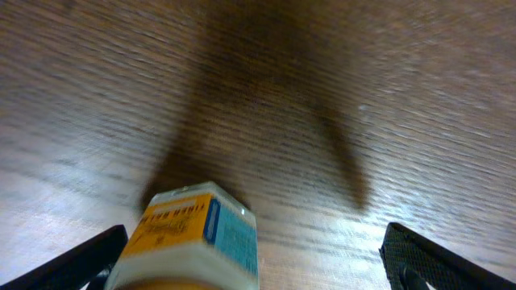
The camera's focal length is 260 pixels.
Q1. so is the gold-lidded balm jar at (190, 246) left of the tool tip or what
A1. Yep.

